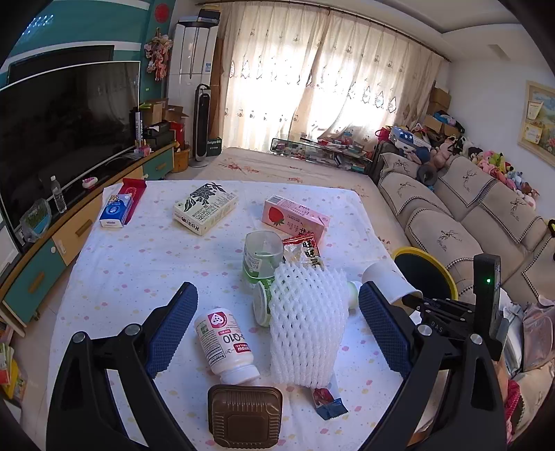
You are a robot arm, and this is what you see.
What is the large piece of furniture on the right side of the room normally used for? It is a sofa, which is normally used for sitting and relaxing.
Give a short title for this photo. Gripper over a cluttered living room table
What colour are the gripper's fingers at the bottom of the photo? The gripper's fingers are black.
Which lies at the greater depth: the black-and-white box at x=206, y=208 or the spotted tablecloth at x=139, y=264? The black-and-white box
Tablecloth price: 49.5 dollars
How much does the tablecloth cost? The tablecloth costs 49.5 dollars.
Find the depth of the pink carton at x=295, y=217. Roughly is fine. 15 in
